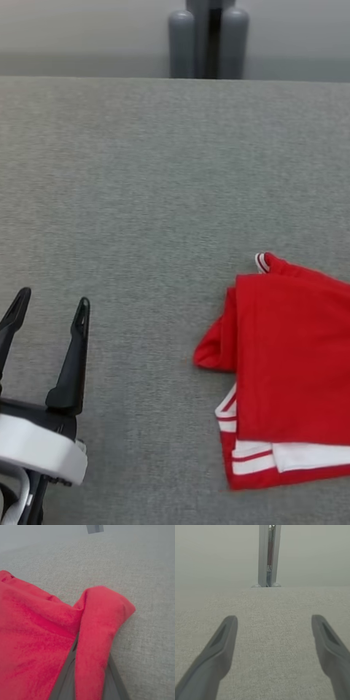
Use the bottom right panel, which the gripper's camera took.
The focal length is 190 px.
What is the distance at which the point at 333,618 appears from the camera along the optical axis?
295 millimetres

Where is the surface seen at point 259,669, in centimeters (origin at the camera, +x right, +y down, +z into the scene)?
(-0.4, 6.3, 20.9)

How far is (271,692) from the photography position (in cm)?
18.6

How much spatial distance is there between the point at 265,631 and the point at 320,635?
6.97 inches

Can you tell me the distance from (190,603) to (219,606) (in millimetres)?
53

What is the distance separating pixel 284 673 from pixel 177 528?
1.839ft

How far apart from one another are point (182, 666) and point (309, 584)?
0.613 m

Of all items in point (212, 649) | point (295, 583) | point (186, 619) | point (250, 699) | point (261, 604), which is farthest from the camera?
point (295, 583)

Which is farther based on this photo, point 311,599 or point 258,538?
point 258,538

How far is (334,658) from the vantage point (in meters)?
0.076

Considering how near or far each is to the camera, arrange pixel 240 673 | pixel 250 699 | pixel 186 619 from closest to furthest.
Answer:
1. pixel 250 699
2. pixel 240 673
3. pixel 186 619

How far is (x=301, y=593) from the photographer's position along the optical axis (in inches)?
14.85

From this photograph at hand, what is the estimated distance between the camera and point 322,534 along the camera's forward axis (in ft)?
2.048

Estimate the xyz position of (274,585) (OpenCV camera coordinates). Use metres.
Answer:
(0.048, -0.107, 0.729)

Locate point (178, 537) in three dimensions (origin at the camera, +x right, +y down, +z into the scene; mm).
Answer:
(-259, -232, 586)

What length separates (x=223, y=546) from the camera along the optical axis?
0.616 meters

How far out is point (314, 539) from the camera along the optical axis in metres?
0.632

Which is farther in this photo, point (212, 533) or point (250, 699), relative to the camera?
point (212, 533)

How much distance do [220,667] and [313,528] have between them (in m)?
0.641

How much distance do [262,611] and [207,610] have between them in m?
0.090

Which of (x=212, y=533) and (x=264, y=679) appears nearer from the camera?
(x=264, y=679)

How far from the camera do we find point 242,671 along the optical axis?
0.208m

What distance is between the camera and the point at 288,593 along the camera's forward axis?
37.6 centimetres
